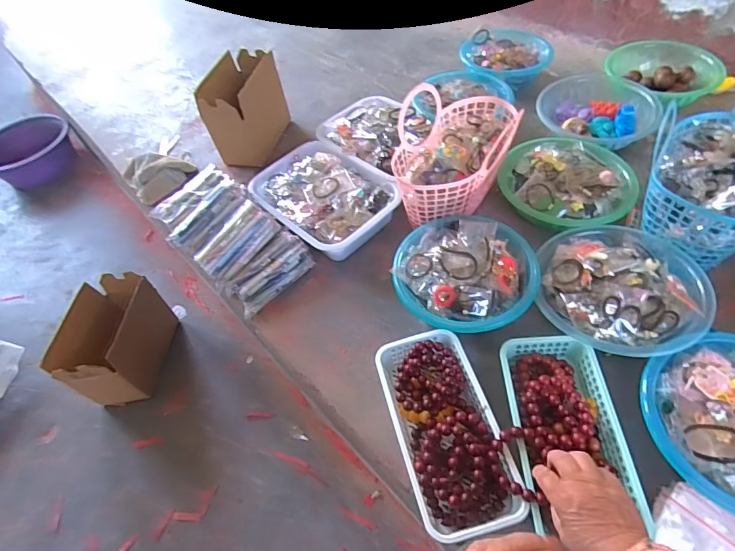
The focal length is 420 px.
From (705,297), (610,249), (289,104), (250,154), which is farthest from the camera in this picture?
(289,104)

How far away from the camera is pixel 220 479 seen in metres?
0.771

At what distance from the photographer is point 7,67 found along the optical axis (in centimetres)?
196.5

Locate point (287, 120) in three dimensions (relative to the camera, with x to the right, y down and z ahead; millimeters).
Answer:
(-205, -399, 1082)

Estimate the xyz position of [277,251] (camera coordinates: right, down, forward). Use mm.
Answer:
(-163, -44, 768)

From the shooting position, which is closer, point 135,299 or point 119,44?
point 135,299

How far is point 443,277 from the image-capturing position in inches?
26.23

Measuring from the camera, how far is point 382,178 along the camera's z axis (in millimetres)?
840

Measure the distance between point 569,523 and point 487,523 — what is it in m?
0.114

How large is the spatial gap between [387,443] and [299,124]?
2.841ft

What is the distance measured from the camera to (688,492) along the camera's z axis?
49.9 centimetres

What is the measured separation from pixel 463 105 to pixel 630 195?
352 millimetres

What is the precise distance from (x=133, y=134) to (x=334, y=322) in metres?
0.858

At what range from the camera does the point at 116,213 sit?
1266mm

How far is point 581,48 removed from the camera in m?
1.248

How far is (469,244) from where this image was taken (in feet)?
2.220

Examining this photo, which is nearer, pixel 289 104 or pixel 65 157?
pixel 289 104

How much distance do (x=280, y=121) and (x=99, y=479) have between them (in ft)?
2.809

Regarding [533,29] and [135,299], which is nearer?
[135,299]

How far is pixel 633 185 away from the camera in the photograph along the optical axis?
0.770 meters

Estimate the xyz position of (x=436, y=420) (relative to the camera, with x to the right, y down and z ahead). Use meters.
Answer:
(0.094, 0.200, 0.579)

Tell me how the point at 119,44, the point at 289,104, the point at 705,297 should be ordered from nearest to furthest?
the point at 705,297 < the point at 289,104 < the point at 119,44

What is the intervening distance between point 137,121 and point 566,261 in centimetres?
118.4
